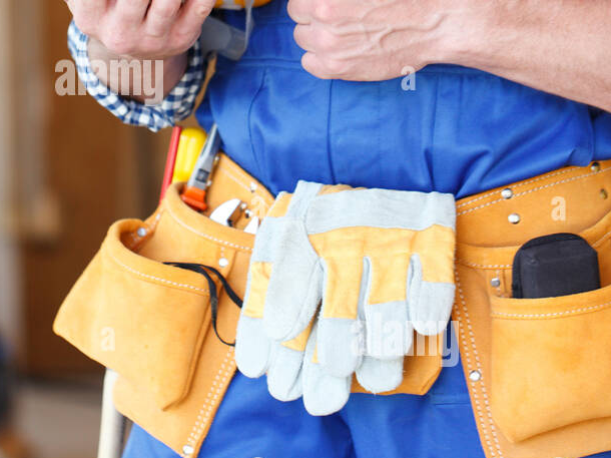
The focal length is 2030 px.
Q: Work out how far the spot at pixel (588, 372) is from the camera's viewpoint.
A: 1669 millimetres
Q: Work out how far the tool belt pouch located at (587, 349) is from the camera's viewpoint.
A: 1673 millimetres
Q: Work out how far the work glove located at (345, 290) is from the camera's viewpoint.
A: 1716 millimetres
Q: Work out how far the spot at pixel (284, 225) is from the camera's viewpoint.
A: 1744 millimetres
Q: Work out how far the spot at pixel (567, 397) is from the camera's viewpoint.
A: 1665 millimetres
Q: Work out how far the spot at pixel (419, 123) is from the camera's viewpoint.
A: 1751 millimetres
